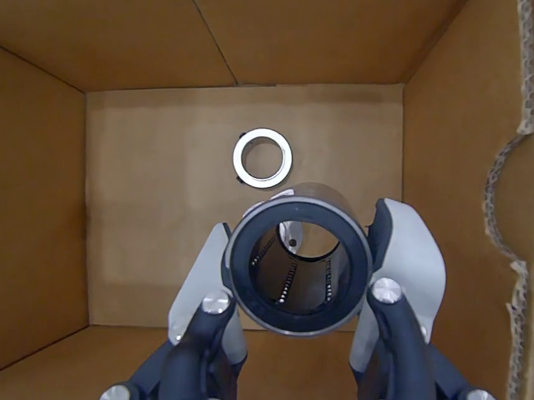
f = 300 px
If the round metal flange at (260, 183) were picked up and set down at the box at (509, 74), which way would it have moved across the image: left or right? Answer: right
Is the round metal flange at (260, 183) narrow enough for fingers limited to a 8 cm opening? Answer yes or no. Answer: yes
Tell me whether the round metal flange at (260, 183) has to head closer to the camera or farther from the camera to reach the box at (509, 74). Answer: closer
